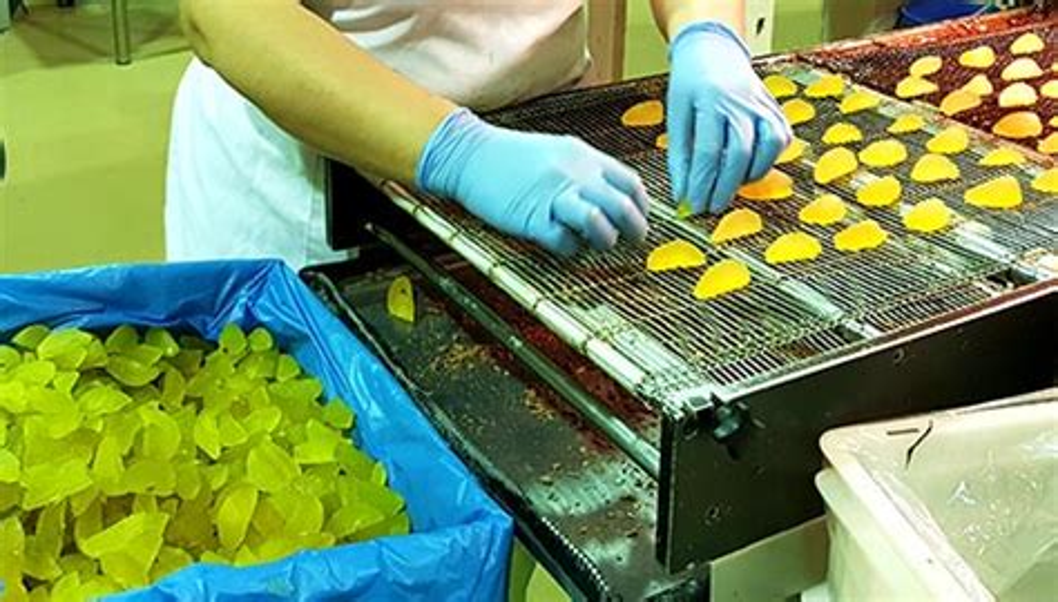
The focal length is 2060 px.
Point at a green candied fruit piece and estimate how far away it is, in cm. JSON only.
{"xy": [130, 538], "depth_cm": 134.1}
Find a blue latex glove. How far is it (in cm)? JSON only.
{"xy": [534, 183], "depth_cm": 145.1}
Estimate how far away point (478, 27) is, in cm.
172.7
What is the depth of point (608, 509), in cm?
138.2
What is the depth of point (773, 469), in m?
1.277
